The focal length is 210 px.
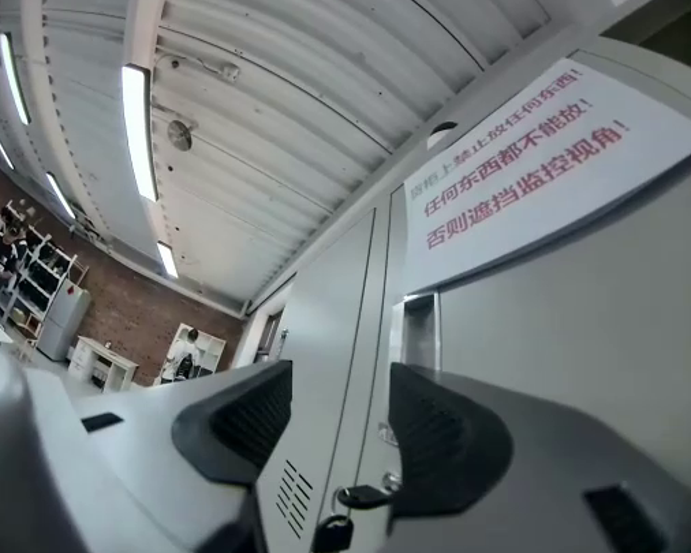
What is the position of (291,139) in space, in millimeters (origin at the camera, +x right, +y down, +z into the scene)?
(-358, -911, 1187)

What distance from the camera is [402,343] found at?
139mm

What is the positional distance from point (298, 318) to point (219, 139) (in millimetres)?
1636

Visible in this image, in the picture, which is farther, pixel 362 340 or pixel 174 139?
pixel 174 139

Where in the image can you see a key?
[361, 499]

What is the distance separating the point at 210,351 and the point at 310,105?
458.6 cm

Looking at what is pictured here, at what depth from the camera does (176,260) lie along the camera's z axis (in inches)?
126.85

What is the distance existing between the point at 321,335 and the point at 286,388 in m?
0.15

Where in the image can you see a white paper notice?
(540, 172)

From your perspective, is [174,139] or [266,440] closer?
[266,440]

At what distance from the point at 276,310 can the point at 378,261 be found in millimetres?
3570

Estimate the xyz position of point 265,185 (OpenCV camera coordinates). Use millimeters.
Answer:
(-664, -759, 1550)

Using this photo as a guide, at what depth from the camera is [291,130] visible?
1.13 metres

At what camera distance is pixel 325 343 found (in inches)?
9.04

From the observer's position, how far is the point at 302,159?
1313mm

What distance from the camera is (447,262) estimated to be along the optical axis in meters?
0.13

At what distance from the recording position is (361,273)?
229mm

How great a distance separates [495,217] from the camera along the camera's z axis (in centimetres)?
11.1

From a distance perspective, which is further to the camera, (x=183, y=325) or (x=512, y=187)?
(x=183, y=325)
